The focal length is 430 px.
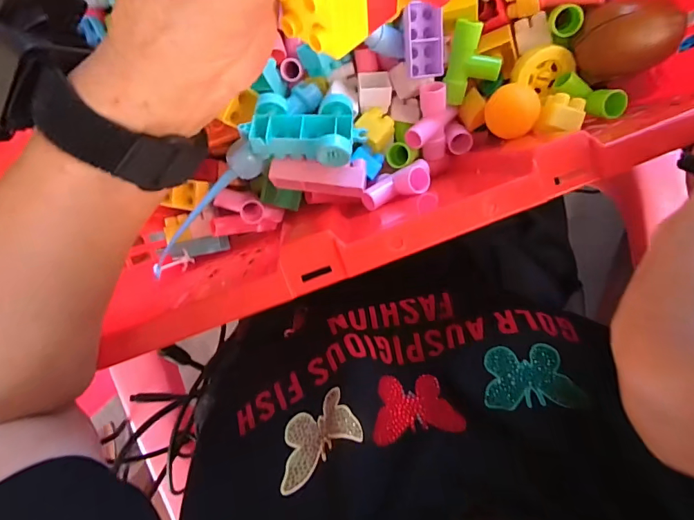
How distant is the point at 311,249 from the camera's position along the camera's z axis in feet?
0.798

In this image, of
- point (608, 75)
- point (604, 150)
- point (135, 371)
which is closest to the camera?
point (604, 150)

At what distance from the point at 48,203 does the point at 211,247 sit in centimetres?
20.7

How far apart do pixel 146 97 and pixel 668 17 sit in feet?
1.064

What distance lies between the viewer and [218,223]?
35.6 centimetres

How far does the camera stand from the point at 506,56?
31.8 centimetres

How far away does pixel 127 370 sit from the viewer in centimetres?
37.6

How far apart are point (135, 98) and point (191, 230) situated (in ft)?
0.758

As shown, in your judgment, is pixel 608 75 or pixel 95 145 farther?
pixel 608 75

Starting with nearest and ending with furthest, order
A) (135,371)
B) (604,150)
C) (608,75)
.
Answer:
1. (604,150)
2. (608,75)
3. (135,371)

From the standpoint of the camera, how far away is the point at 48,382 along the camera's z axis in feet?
0.645

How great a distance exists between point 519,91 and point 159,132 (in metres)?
0.250

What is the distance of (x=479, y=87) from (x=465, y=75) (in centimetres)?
1.9

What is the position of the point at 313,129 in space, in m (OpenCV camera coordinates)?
(-0.024, -0.094, 0.306)

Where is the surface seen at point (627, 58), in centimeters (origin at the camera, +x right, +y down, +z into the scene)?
(19.5, -14.0, 29.7)

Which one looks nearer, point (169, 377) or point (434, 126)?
point (434, 126)

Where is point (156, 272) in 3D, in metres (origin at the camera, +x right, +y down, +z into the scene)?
(-0.144, 0.009, 0.322)

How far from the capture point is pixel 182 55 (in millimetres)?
141

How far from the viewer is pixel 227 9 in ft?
0.433

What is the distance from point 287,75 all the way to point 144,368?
27.7cm

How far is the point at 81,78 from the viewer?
0.148 m

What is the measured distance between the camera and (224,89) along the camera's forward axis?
16.6 cm
